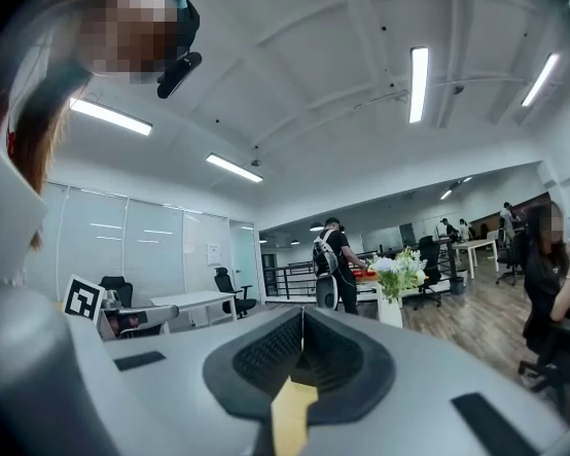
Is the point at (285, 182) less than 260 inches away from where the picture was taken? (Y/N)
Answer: Y
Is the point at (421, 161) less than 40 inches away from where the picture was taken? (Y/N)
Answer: N
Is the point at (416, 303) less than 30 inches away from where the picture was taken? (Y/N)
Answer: N
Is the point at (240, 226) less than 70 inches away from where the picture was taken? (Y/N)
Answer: N
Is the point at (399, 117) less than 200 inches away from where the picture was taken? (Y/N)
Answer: Y
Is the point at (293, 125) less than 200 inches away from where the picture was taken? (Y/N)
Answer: Y
